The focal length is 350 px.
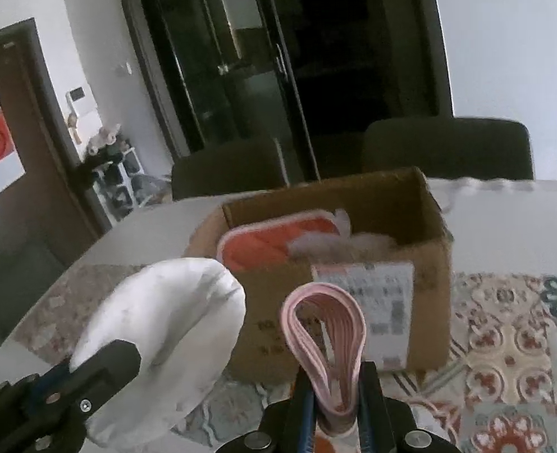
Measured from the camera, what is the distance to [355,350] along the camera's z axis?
0.113 meters

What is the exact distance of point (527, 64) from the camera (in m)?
1.005

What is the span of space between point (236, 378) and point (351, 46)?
157.9 cm

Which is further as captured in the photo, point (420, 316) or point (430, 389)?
point (430, 389)

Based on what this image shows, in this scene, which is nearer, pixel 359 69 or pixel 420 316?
pixel 420 316

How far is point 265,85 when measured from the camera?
1.715m

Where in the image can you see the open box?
(358,289)

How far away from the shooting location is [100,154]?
202.7 centimetres

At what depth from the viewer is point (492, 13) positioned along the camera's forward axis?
38.22 inches

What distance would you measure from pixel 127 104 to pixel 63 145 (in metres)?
0.520

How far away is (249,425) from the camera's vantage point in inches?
12.24

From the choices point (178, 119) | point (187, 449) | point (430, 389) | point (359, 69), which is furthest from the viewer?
point (178, 119)

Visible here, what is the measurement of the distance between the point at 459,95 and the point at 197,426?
1.432 m

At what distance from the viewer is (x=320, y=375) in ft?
0.333

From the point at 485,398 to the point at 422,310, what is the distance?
0.114 m

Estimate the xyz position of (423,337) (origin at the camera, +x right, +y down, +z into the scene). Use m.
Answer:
(0.125, 0.095, 0.270)

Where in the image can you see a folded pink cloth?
(327, 340)

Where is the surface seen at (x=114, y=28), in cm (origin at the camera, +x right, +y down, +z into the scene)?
(-105.8, -125.7, 172.7)

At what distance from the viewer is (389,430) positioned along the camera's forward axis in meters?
0.073
